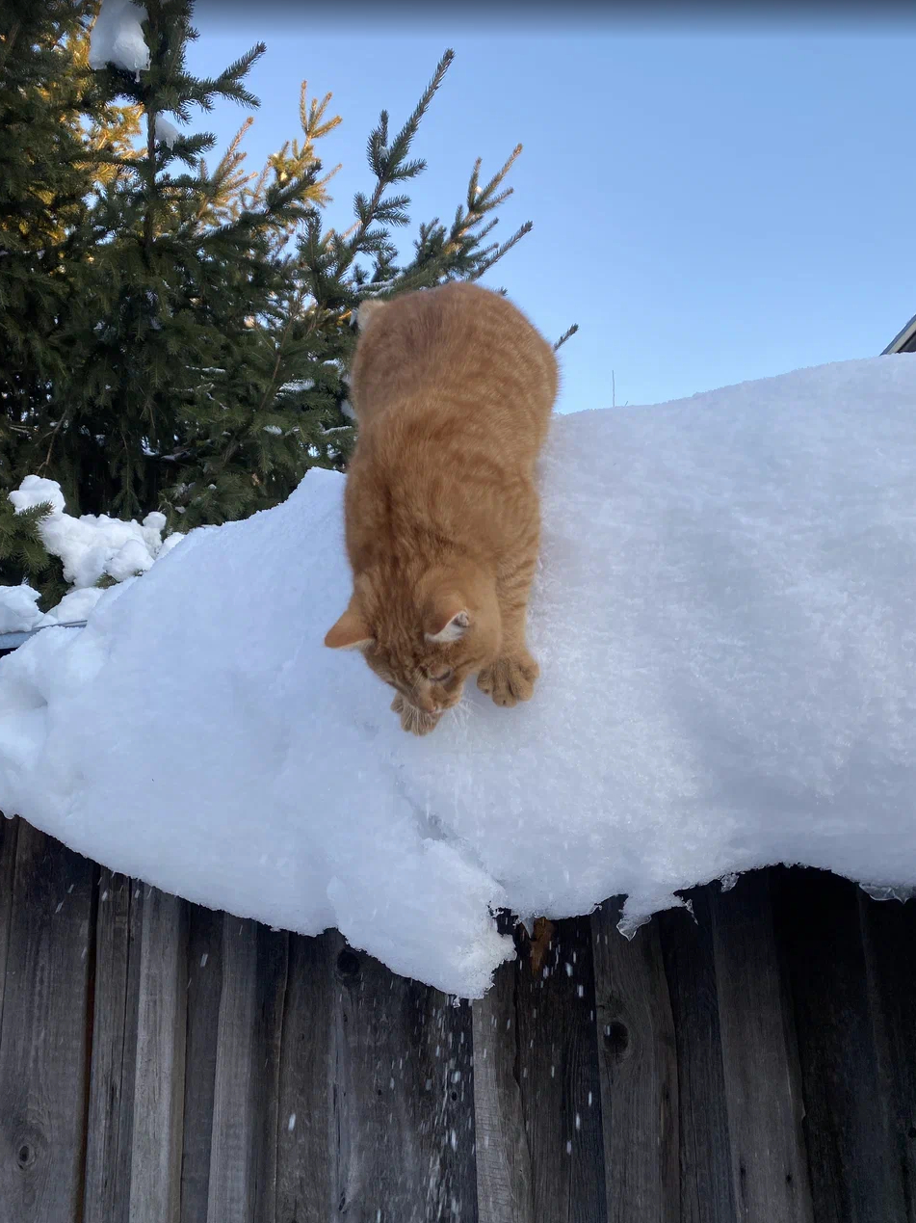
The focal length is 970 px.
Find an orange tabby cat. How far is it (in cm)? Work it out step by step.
Location: (445, 496)
Endpoints: (431, 728), (453, 284)
Apparent size = √((453 - 431)² + (728 - 284)²) = 445 px
Physical size ≈ 33.0 cm
Distance from the camera = focal length × physical size / apparent size = 970 × 33.0 / 445 = 71.9 cm
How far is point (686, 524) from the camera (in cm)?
63.5
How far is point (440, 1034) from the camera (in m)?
0.742
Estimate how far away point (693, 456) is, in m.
0.667
